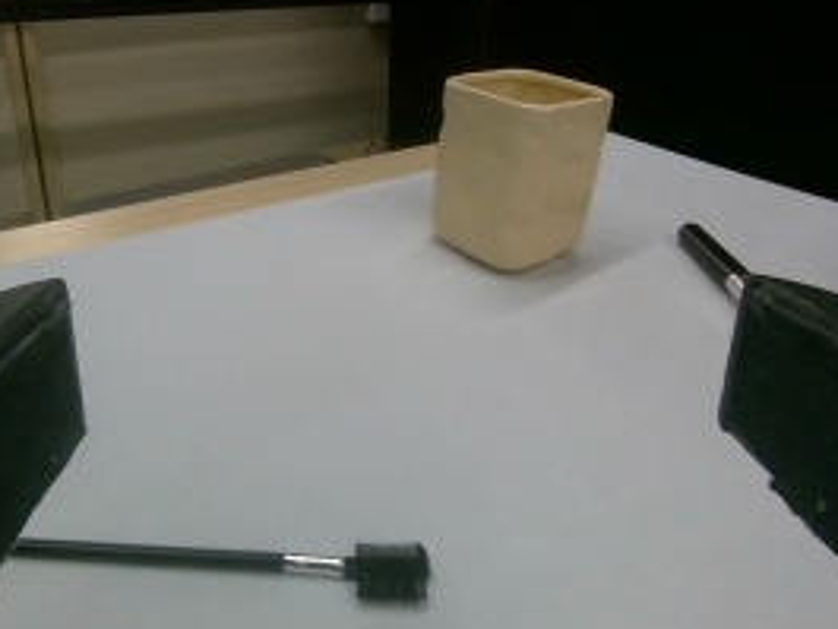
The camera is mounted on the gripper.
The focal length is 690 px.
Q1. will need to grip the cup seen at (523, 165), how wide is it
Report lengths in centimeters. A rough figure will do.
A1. 10 cm

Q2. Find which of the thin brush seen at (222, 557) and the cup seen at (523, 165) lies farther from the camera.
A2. The cup

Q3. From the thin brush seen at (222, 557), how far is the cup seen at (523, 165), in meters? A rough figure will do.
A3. 0.27 m

